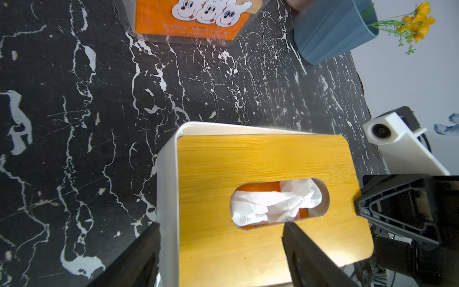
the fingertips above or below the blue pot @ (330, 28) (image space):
below
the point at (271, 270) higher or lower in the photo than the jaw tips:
lower
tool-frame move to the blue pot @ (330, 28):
20.8 cm right, 13.0 cm up, 30.9 cm forward
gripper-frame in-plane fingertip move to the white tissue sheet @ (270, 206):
4.4 cm right, 3.5 cm down
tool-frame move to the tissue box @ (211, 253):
1.0 cm left, 4.2 cm down, 1.2 cm forward
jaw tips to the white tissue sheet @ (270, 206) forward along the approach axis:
4.9 cm
